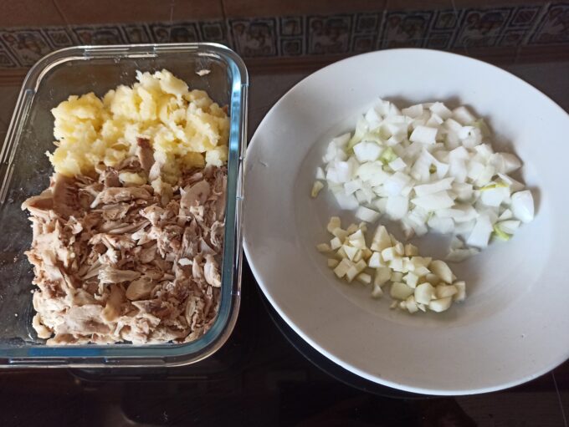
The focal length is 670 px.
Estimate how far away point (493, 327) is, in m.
0.43
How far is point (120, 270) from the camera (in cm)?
43.1
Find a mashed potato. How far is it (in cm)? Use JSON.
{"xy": [141, 116], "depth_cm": 47.5}
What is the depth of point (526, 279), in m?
0.45
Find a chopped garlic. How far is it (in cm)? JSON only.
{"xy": [392, 268], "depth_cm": 45.4}
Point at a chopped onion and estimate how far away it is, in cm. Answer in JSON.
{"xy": [427, 175], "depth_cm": 47.4}
